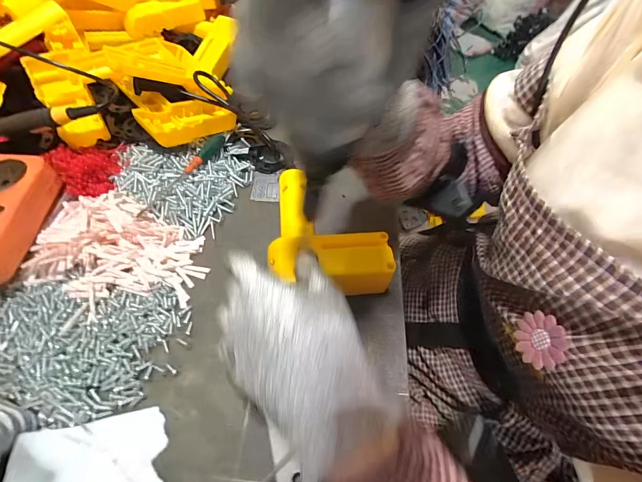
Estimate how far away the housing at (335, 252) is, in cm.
30.8
